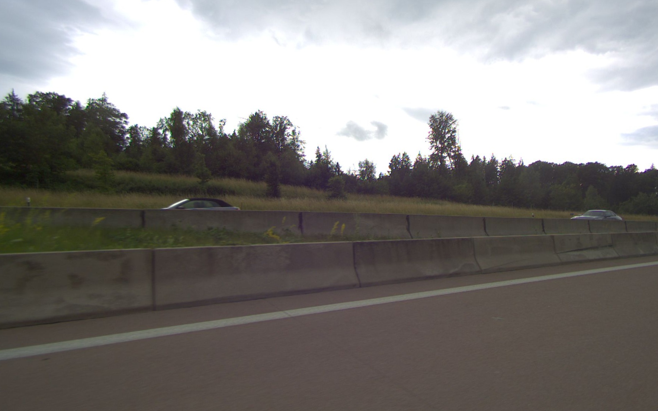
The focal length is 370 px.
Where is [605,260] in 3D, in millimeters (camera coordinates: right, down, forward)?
(8037, 1541, 10717)

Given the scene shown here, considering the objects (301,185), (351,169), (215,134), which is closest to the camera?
(301,185)

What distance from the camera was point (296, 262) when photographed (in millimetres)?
6381

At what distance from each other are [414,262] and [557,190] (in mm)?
87026

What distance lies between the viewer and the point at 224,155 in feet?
162

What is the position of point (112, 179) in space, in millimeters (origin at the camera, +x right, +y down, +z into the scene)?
(-21914, -2558, 36924)

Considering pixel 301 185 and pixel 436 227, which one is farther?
pixel 301 185

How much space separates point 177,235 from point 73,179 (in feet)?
118

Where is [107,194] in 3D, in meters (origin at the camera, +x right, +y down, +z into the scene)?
(-16.95, -0.80, 27.83)

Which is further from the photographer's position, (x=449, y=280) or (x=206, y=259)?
(x=449, y=280)

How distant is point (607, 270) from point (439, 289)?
5.36m

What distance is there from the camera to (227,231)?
25.7 ft

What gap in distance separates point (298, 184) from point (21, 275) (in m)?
43.4

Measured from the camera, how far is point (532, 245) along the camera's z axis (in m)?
10.2

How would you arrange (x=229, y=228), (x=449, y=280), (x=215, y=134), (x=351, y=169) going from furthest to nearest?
1. (x=351, y=169)
2. (x=215, y=134)
3. (x=229, y=228)
4. (x=449, y=280)

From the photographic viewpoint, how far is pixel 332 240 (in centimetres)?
835

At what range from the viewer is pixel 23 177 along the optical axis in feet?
108

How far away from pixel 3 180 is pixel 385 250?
1522 inches

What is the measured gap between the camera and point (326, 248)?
22.1 feet

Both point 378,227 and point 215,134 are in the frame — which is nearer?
point 378,227

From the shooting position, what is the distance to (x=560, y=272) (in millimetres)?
8678

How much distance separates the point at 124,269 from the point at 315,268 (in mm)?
3010

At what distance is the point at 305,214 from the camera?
911 cm
